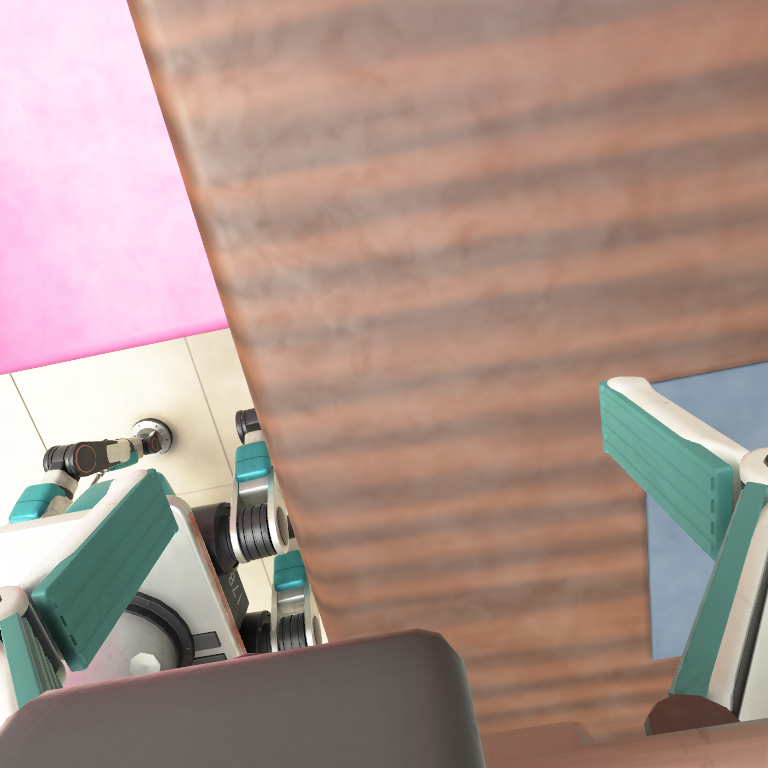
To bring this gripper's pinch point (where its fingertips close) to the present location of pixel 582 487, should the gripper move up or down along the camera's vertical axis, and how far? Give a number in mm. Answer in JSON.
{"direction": "down", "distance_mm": 61}

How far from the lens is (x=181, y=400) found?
122.4 cm

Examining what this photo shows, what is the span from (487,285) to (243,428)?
66.0 cm

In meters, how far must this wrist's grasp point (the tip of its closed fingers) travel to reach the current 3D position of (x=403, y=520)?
0.281

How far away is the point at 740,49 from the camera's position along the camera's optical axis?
32.2cm

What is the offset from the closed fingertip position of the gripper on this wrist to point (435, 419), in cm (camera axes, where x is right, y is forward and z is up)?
(4.2, 23.4, -0.4)

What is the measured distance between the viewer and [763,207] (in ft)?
1.160

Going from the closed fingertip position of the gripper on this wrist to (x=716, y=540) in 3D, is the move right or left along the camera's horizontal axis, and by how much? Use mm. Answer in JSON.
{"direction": "right", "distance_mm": 74}

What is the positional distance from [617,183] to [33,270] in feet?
2.183

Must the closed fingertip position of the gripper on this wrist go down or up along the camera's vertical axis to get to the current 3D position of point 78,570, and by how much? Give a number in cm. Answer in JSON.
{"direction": "down", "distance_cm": 2.1}

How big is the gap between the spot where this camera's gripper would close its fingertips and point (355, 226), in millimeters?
228

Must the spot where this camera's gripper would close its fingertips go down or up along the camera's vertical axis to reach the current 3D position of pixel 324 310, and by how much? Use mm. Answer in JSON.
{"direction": "up", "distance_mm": 77}

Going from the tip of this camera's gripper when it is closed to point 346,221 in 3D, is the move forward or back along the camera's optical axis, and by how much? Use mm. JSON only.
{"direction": "forward", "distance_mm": 184}

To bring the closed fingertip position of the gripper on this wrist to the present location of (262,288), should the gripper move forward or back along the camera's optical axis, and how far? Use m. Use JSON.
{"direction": "forward", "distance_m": 0.199}

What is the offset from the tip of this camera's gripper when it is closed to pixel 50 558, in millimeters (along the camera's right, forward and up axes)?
(-80, -43, -19)

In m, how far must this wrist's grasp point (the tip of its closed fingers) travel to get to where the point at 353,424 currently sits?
0.236

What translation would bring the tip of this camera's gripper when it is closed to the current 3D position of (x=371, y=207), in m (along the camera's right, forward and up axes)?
(-0.007, 0.181, 0.144)

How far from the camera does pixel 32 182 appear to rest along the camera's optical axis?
0.614 m

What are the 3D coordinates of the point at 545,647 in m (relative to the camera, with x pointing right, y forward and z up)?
(0.151, 0.485, -0.246)

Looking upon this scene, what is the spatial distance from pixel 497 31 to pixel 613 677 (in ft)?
1.804
